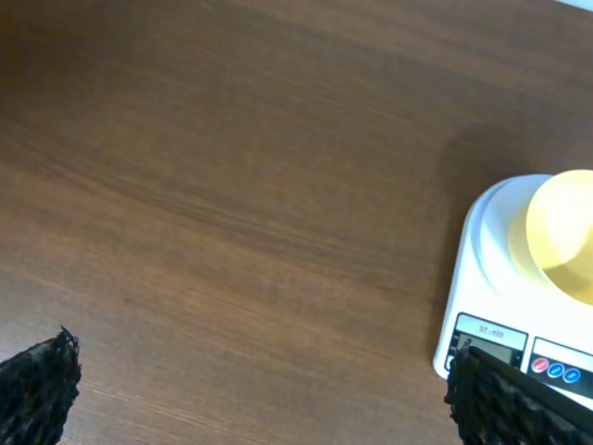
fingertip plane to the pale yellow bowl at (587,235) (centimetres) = 26.1
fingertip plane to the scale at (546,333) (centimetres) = 21.7
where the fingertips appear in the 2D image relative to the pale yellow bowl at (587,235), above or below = below
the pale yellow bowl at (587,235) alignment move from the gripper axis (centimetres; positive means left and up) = -29.8, -10.3
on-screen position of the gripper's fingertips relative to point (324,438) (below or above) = above
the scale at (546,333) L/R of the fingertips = right
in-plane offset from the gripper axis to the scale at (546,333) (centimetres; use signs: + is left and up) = -25.6, -18.2
